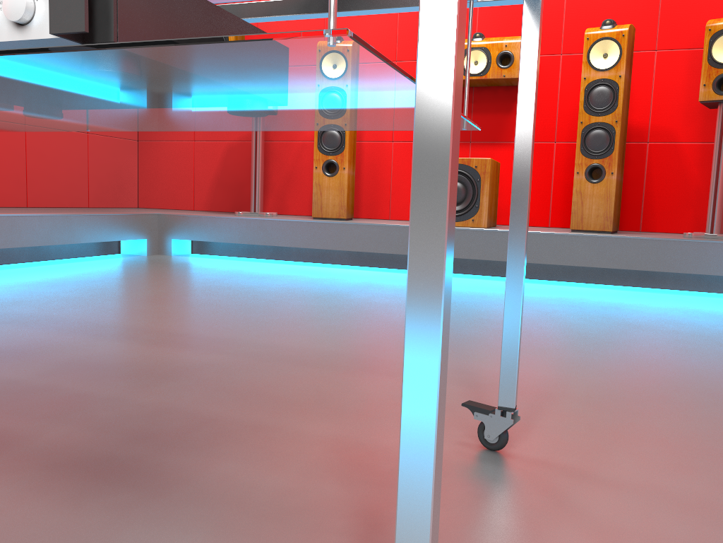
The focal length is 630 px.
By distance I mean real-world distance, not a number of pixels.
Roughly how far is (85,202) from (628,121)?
11.4 feet

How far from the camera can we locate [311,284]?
8.90 ft

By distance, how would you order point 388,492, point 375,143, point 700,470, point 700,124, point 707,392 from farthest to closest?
point 375,143 → point 700,124 → point 707,392 → point 700,470 → point 388,492

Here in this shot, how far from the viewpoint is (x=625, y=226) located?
3.59 metres

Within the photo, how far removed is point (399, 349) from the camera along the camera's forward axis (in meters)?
1.58

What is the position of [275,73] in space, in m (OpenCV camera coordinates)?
(-0.08, -0.17, 0.55)

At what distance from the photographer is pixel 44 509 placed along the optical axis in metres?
0.72

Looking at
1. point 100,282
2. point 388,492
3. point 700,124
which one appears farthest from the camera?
point 700,124

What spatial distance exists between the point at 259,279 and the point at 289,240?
684 mm

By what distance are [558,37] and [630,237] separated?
4.67ft

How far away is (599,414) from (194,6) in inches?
37.0

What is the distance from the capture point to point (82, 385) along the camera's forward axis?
3.90 ft

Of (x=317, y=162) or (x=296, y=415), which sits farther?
(x=317, y=162)

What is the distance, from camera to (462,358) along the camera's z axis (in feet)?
4.96

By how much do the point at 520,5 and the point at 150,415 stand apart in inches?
135

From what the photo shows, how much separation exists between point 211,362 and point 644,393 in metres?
0.92

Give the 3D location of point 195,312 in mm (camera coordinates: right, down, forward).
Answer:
(-519, 130, 1963)

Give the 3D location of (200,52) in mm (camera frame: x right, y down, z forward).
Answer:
(-123, -166, 477)

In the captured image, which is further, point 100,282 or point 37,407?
point 100,282

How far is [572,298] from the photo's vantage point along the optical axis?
258 cm

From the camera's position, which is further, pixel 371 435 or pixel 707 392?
pixel 707 392

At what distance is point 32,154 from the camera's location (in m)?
3.83

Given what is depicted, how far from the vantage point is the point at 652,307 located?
2414 millimetres
